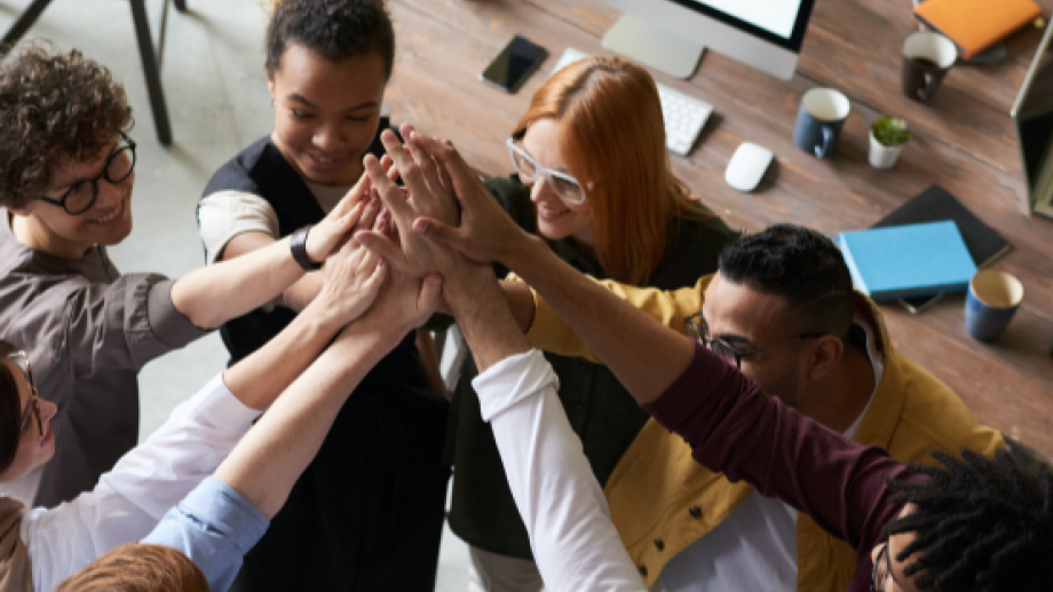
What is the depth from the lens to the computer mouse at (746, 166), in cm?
270.7
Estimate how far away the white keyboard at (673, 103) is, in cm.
277.9
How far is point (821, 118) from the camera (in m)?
2.744
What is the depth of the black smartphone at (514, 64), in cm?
284.2
